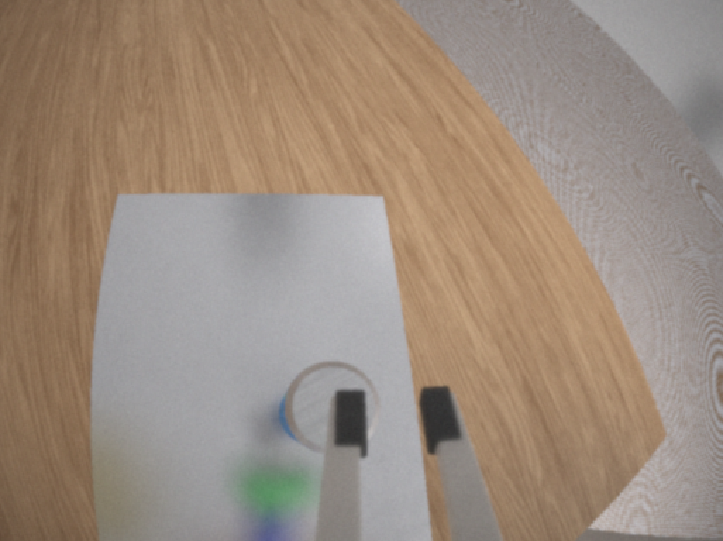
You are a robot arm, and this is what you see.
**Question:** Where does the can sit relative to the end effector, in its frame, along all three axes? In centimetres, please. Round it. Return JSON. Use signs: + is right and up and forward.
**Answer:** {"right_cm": -3, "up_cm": -9, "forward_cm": 7}

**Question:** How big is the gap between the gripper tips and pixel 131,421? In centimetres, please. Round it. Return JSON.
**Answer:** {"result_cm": 29}

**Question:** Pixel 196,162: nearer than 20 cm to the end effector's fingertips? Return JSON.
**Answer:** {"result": false}

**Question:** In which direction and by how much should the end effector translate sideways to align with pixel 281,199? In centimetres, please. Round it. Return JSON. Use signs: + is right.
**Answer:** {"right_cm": -8}

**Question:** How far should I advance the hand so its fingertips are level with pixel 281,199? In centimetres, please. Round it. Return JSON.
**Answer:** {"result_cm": 32}

